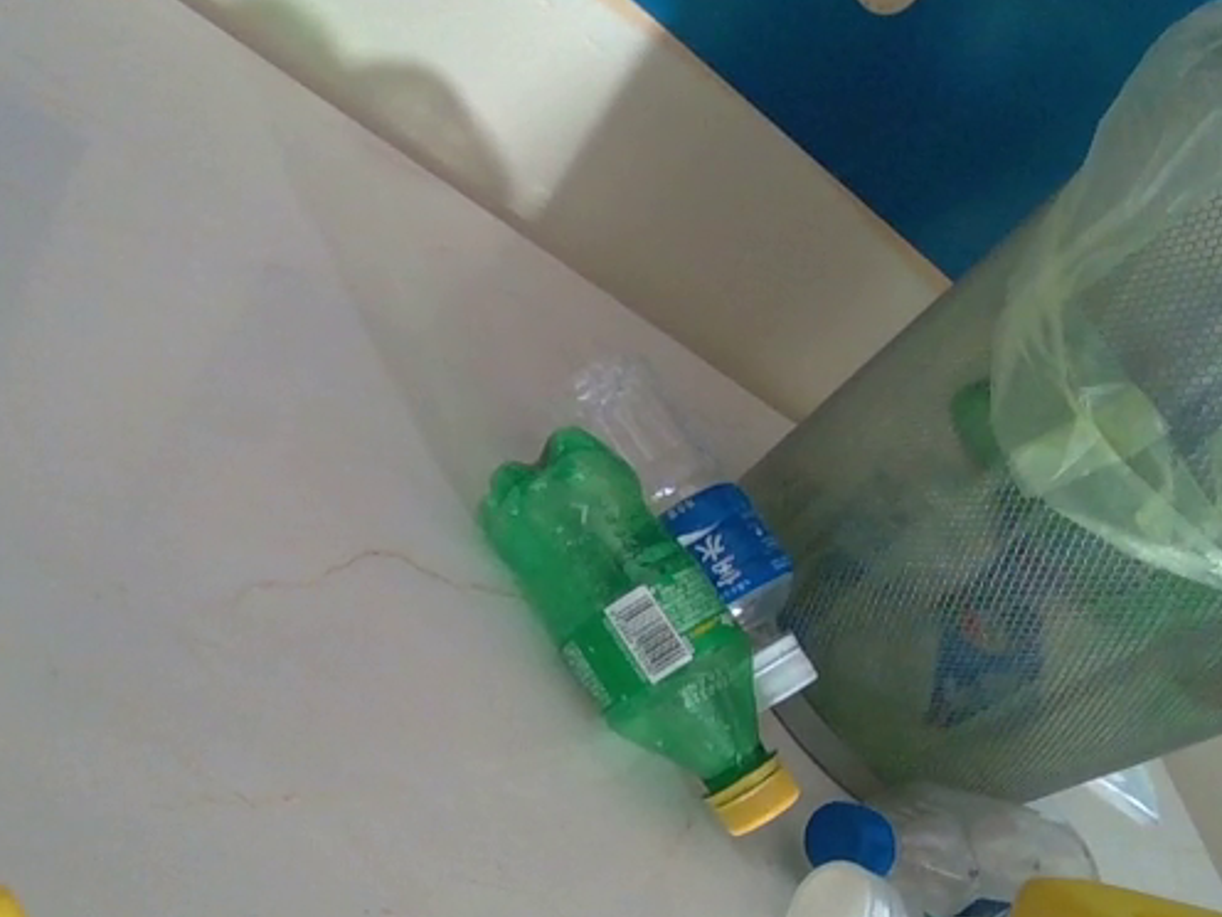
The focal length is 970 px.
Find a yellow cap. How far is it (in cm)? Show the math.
Pixel: (755, 797)
Endpoints: (719, 822), (790, 777)
Size in pixels = √((790 − 719)² + (822 − 777)²) = 84 px
True size ≈ 3.0 cm
Distance from the camera = focal length × true size ÷ size in pixels = 970 × 3.0 ÷ 84 = 34.6 cm
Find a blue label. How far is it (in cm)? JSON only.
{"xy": [700, 521], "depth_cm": 39.1}
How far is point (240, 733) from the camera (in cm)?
27.3
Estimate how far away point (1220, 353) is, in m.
0.298
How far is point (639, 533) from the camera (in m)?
0.356
